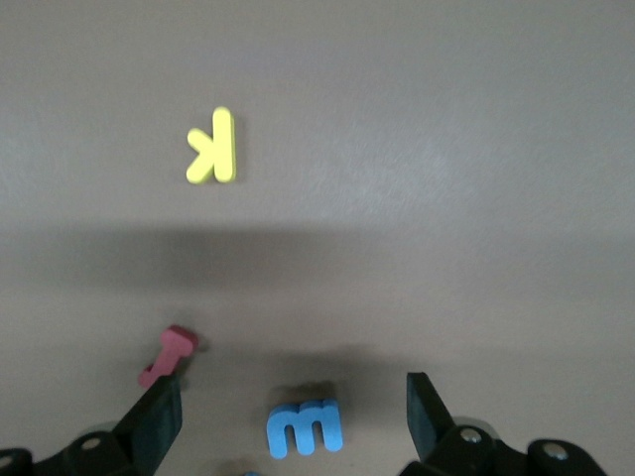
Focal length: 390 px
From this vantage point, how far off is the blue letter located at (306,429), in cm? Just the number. 18.8
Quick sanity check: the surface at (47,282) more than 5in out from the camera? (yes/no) Yes
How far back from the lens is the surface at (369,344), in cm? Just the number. 19.3
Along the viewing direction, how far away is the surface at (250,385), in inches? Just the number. 7.6
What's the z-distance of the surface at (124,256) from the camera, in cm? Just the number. 18.7
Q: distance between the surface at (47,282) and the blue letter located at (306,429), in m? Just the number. 0.147
